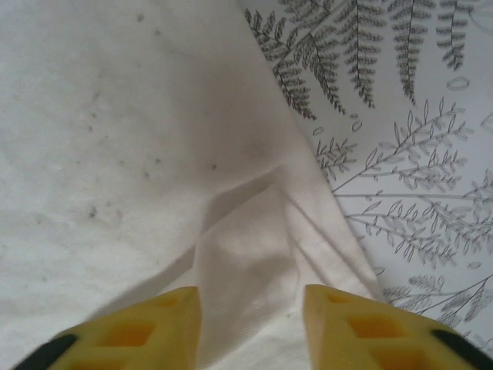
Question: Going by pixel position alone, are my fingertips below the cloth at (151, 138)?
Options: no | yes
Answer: yes

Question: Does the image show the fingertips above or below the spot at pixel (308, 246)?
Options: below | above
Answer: below

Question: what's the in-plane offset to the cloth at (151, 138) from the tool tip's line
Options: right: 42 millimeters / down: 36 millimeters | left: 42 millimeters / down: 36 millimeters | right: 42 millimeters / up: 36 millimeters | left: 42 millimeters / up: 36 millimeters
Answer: left: 42 millimeters / up: 36 millimeters

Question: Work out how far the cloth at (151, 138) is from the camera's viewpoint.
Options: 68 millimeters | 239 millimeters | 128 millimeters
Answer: 128 millimeters

